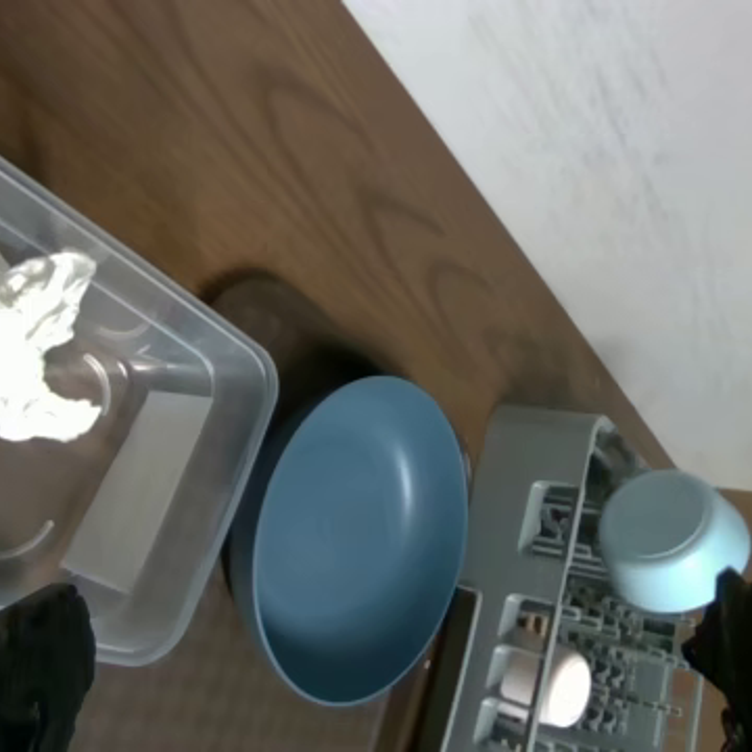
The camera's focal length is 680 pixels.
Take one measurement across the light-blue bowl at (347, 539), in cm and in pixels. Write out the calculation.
Real size ≈ 19.8 cm
Edges: (297, 690), (407, 381)
Size in pixels = √((407 − 297)² + (690 − 381)²) = 328 px
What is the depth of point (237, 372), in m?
0.295
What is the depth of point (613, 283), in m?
0.680
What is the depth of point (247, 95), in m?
0.405
